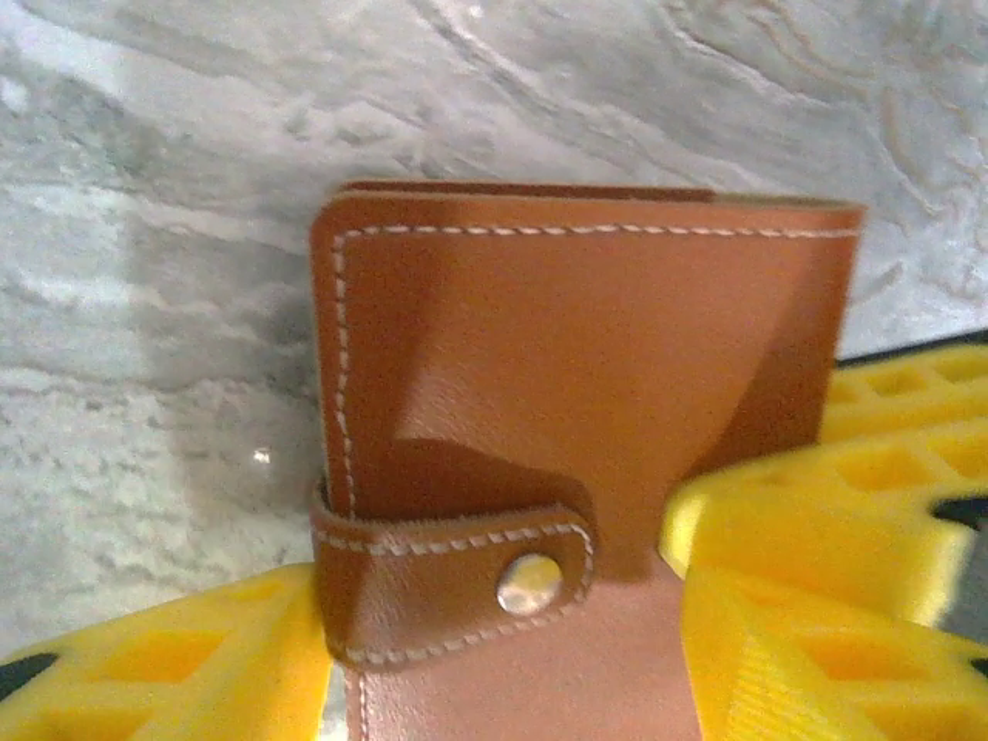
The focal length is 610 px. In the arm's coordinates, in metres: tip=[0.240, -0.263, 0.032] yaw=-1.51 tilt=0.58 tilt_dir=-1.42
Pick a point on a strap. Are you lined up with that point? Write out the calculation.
Strap: at (448, 579)
Going straight down, the gripper lands at: (510, 599)
Error right in the picture ≈ -0.011 m
Error up in the picture ≈ 0.012 m
Picture right, in the arm's axes = (cos(yaw), sin(yaw)) = (cos(-1.51), sin(-1.51)) = (0.061, -0.998)
Picture up, in the arm's axes = (-sin(yaw), cos(yaw)) = (0.998, 0.061)
Move = error right × picture right + error up × picture up = -0.011 × (0.061, -0.998) + 0.012 × (0.998, 0.061) = (0.011, 0.012) m
New position = tip + move = (0.240, -0.263) + (0.011, 0.012) = (0.251, -0.251) m
Length of the move = √(0.011² + 0.012²) = 0.016 m
Lined up (within 0.02 m)? 0.016 < 0.02, so yes
